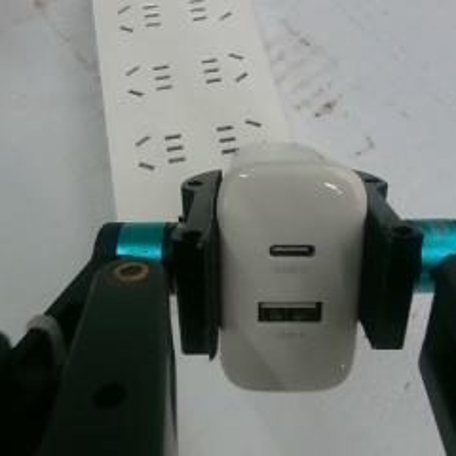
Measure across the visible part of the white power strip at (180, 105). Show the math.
Physical size: about 8.6 cm
Edges: (104, 114), (276, 94)
Size in the image = sqrt((276 - 104)^2 + (114 - 94)^2) = 173 px
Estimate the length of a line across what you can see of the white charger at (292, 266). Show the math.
Physical size: about 3.2 cm
Edges: (223, 266), (360, 266)
Size in the image = 360 - 223 = 137 px
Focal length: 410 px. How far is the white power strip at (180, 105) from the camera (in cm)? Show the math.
Distance = focal length * physical size / size in the image = 410 * 8.6 / 173 = 20.4 cm
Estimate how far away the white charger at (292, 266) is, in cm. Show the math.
Distance = focal length * physical size / size in the image = 410 * 3.2 / 137 = 9.6 cm
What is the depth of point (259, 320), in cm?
9.9
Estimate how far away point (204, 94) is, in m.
0.21
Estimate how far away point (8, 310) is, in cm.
19.6
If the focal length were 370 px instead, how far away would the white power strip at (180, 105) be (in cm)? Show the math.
Distance = focal length * physical size / size in the image = 370 * 8.6 / 173 = 18.4 cm
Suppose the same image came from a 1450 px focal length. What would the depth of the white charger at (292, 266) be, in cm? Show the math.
Distance = focal length * physical size / size in the image = 1450 * 3.2 / 137 = 33.9 cm
